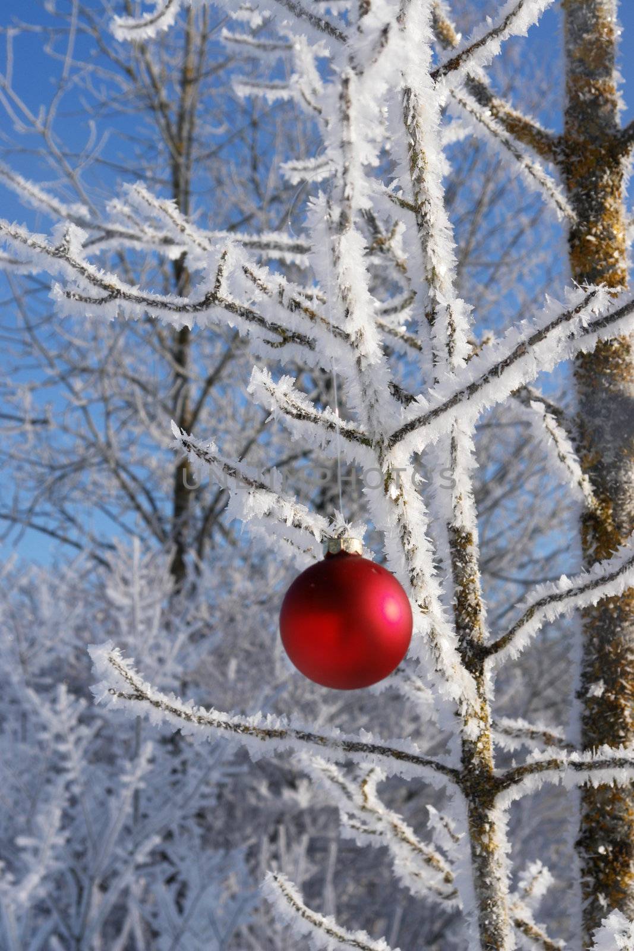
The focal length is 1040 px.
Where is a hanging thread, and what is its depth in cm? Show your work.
Position in the image: (338, 440)
Opposite edges: (331, 358), (342, 517)
Size in the image = sqrt((342 - 331)**2 + (517 - 358)**2) = 159 px
Real size ~ 7.3 cm
Distance from the camera = focal length * real size / size in the image = 1040 * 7.3 / 159 = 47.7 cm
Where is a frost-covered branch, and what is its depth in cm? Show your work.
Position in the image: (246, 729)
Opposite edges: (98, 683), (457, 777)
Size in the image = sqrt((457 - 98)**2 + (777 - 683)**2) = 371 px
Real size ~ 18.4 cm
Distance from the camera = focal length * real size / size in the image = 1040 * 18.4 / 371 = 51.6 cm
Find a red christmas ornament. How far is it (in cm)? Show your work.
Position in the image: (346, 620)
Opposite edges: (342, 538), (348, 689)
Size in the image = sqrt((348 - 342)**2 + (689 - 538)**2) = 151 px
Real size ~ 6.7 cm
Distance from the camera = focal length * real size / size in the image = 1040 * 6.7 / 151 = 46.1 cm
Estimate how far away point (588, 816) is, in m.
0.611
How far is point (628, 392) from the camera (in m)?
0.662
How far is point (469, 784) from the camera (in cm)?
51.0
